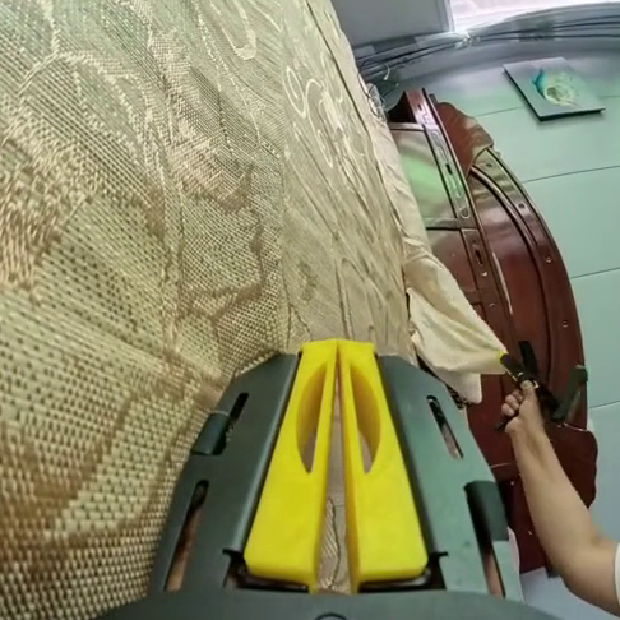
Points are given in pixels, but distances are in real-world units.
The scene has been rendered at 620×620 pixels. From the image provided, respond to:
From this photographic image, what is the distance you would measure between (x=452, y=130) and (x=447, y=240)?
59.49 inches

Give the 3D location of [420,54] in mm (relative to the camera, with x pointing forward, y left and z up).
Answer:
(3633, -1253, 3090)

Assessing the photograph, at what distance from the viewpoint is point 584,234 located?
8.745 feet

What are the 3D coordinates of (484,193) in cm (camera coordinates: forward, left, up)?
(298.9, -156.0, 109.6)

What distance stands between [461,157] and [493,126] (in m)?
0.76

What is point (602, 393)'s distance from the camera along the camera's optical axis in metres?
2.26

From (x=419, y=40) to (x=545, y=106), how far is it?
1.64m

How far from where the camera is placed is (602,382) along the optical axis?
2.29m

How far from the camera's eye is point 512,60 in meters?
3.51

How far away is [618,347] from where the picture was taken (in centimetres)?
229.8

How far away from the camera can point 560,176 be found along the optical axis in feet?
9.53

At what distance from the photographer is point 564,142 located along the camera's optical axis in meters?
2.98

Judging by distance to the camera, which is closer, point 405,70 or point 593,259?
point 593,259

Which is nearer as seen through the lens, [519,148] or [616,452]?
[616,452]

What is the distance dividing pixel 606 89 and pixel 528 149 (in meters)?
1.50

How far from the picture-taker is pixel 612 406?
2.20m

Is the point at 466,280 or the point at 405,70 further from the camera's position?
the point at 405,70
